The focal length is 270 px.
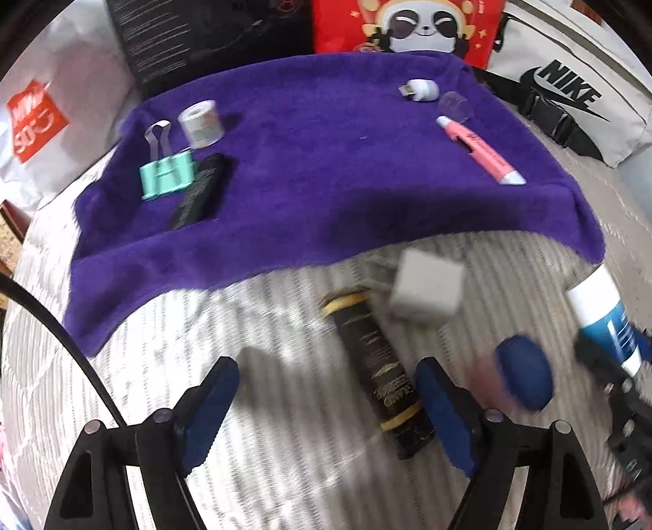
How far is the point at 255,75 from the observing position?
209 millimetres

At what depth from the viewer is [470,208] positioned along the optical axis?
0.404 ft

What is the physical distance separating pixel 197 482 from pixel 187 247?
0.379 feet

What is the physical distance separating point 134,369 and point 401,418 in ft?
0.464

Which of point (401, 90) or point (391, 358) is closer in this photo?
point (391, 358)

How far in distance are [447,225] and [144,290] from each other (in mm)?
172

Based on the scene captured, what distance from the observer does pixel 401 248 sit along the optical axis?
14.2cm

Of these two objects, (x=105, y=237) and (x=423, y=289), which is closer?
(x=423, y=289)

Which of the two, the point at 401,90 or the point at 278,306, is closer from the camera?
the point at 278,306

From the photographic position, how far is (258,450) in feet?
0.320

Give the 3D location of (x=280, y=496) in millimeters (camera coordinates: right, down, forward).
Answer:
(-21, 104, 86)

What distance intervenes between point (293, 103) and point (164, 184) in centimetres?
13.2

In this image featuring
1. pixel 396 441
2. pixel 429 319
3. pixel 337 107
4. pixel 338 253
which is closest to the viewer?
pixel 396 441

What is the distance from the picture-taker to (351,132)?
0.608 feet

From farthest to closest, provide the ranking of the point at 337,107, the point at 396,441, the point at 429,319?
1. the point at 337,107
2. the point at 429,319
3. the point at 396,441

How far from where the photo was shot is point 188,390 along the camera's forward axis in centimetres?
7.8

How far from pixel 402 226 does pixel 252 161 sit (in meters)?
0.114

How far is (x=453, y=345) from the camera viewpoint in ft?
0.384

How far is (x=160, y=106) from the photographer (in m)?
0.198

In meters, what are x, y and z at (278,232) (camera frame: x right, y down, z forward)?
(-0.021, -0.014, 0.115)

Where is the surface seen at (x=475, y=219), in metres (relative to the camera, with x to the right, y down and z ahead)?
(0.083, -0.027, 0.133)

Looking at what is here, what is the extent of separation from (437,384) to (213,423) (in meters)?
0.082

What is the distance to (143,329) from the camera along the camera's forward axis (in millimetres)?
126
